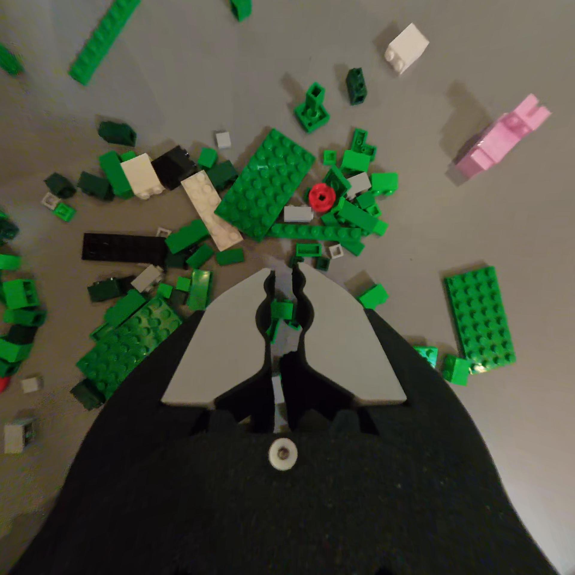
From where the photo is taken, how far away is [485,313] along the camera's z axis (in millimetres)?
154

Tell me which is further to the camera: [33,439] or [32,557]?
[33,439]

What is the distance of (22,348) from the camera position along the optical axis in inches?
5.43

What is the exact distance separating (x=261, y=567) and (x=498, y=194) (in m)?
0.214

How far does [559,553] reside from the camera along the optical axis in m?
0.162

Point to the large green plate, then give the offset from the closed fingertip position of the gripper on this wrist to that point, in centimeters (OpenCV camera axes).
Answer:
(264, 184), offset (-1.2, -5.2, 0.1)

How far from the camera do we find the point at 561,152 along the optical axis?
0.160 meters

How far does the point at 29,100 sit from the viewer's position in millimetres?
142

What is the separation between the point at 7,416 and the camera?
0.144m

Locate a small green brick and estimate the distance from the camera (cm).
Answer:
[281, 309], 14.5 cm

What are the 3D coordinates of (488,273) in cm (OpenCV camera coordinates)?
(12.8, -0.9, 15.4)

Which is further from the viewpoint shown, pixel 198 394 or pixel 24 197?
pixel 24 197

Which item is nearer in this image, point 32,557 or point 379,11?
point 32,557

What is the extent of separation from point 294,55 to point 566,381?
0.277 metres

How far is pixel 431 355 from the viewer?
15.1 centimetres

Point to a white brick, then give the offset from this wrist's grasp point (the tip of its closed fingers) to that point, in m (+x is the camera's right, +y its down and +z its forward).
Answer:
[405, 46], offset (0.073, -0.136, 0.002)

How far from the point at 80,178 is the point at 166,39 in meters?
0.100

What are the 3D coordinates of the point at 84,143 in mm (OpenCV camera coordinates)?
(-122, -86, 145)

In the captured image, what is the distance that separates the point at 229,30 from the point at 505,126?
17.6 cm

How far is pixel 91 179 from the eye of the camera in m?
0.137
